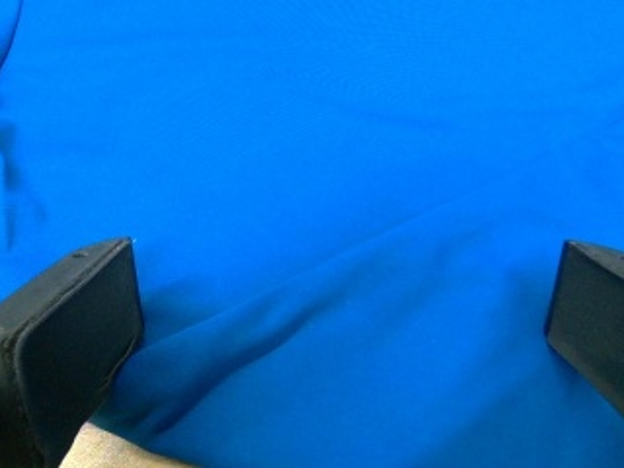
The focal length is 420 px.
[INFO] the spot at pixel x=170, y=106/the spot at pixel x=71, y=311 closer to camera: the spot at pixel x=71, y=311
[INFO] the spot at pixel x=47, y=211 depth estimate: 4 inches
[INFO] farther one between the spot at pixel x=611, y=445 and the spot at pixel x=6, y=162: the spot at pixel x=6, y=162
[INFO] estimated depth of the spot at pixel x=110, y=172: 4 inches
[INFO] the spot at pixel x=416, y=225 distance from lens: 4 inches
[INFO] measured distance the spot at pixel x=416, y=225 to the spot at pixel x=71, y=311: 3 inches
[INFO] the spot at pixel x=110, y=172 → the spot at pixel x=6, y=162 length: 1 inch
